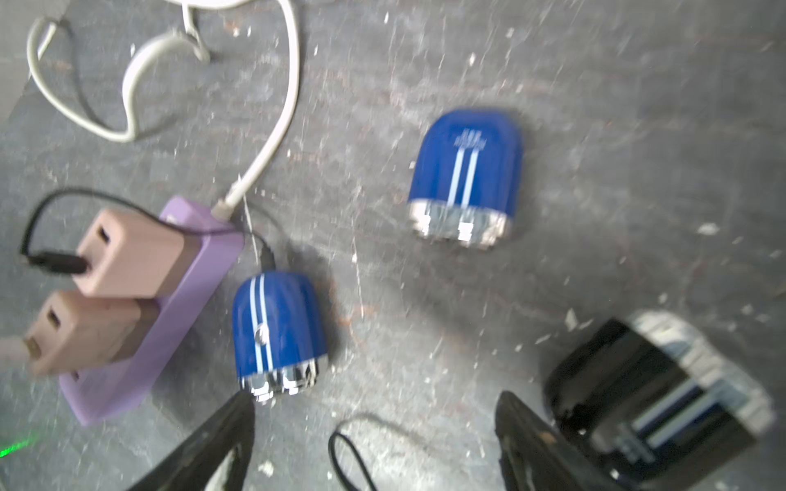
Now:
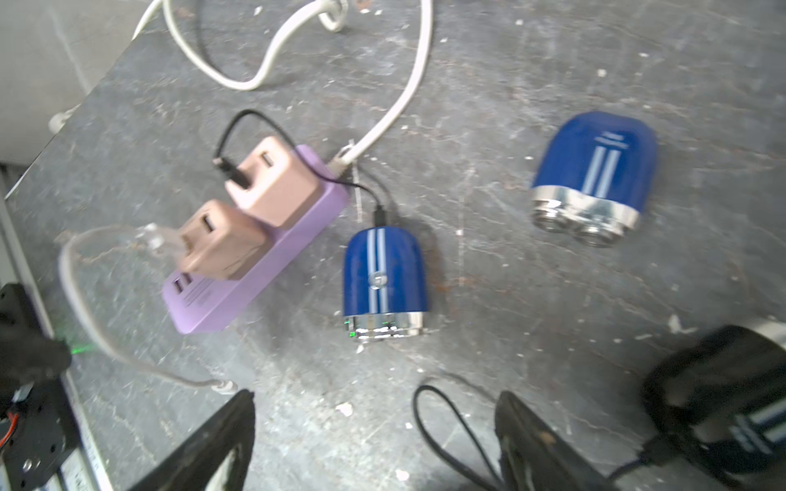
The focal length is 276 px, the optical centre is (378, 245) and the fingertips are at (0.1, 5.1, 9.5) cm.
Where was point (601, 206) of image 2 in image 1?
[469, 215]
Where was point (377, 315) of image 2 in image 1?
[266, 373]
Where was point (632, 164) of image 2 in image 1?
[496, 163]
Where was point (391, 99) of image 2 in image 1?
[271, 126]
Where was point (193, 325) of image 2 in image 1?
[93, 414]
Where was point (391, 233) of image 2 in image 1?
[276, 276]
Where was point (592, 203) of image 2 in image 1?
[460, 214]
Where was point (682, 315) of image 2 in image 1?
[577, 309]
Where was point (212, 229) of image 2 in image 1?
[59, 325]
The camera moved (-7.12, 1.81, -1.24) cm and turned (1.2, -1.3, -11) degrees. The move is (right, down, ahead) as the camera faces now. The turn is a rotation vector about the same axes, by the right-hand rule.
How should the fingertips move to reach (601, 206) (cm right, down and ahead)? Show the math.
Same point in image 1: (469, 215)
Lens distortion: small
Without the rotation = (469, 215) rotated by (-1.2, 1.3, 11) degrees = (479, 239)
Parallax in x = 479 - 601 = -122 px
Pixels from centre = 479 - 378 = 101 px
Depth = (focal length × move right - pixels from centre × move ahead) / parallax = (276 × (-7.12) - 101 × (-1.24)) / (-122) = (-1965.12 - (-125.24)) / (-122) = -1839.88 / (-122) = 15.1 cm
Right of the camera ≈ 12.3 cm
Down from the camera ≈ -2.0 cm
Offset = (right, down, depth) - fingertips = (12.3, -2.0, 15.1) - (0.1, 5.1, 9.5) = (12.2, -7.1, 5.6) cm
Would closing now pinch that exact spot? no
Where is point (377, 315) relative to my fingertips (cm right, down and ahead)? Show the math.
Same point in image 1: (266, 373)
Lens distortion: small
Without the rotation = (266, 373) rotated by (-1.2, 1.3, 11) degrees = (249, 356)
Parallax in x = 249 - 377 = -128 px
Pixels from centre = 249 - 378 = -129 px
Depth = (focal length × move right - pixels from centre × move ahead) / parallax = (276 × (-7.12) - (-129) × (-1.24)) / (-128) = (-1965.12 - 159.96) / (-128) = -2125.08 / (-128) = 16.6 cm
Right of the camera ≈ -0.1 cm
Down from the camera ≈ 3.9 cm
Offset = (right, down, depth) - fingertips = (-0.1, 3.9, 16.6) - (0.1, 5.1, 9.5) = (-0.2, -1.2, 7.1) cm
Would closing now pinch that exact spot? no
